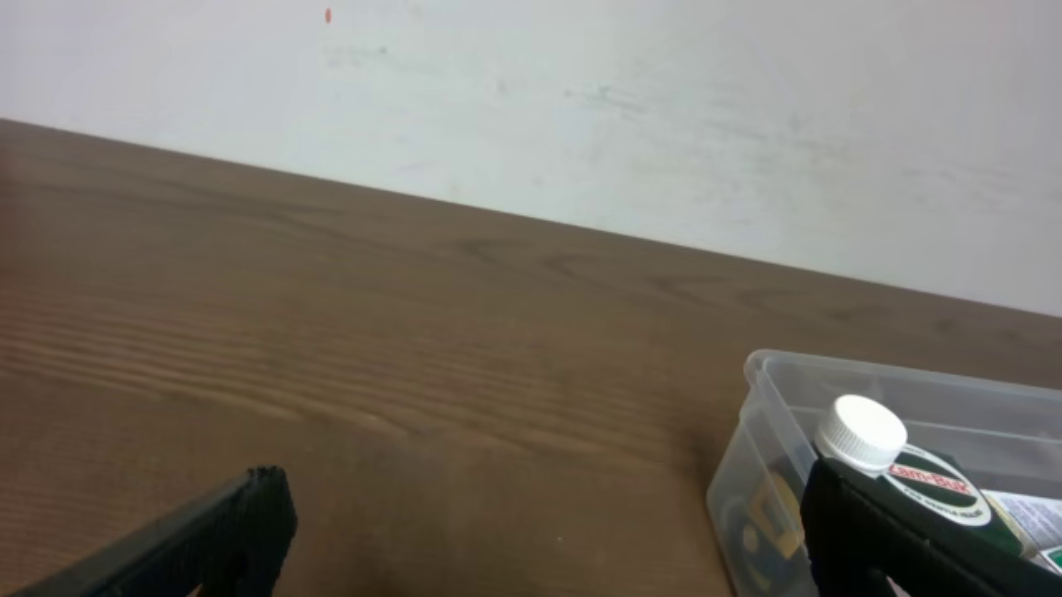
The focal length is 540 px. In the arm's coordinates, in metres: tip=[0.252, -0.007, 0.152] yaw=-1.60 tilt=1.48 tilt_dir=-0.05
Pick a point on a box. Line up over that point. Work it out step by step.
Box: at (986, 422)
Where the gripper would land: below the image
Gap right in the image ~ 0.290 m
Gap up in the image ~ 0.169 m
Image right, in the arm's axes = (cos(yaw), sin(yaw)) = (cos(-1.60), sin(-1.60)) = (-0.029, -1.000)
Image up, in the arm's axes = (-sin(yaw), cos(yaw)) = (1.000, -0.029)
Move = gap right * image right + gap up * image up = 0.290 * (-0.029, -1.000) + 0.169 * (1.000, -0.029) = (0.161, -0.295) m
New position = tip + move = (0.252, -0.007) + (0.161, -0.295) = (0.413, -0.302) m
Distance to move = sqrt(0.161**2 + (-0.295)**2) = 0.336 m
Lined up to begin with (within 0.02 m)? 0.336 >= 0.02, so no
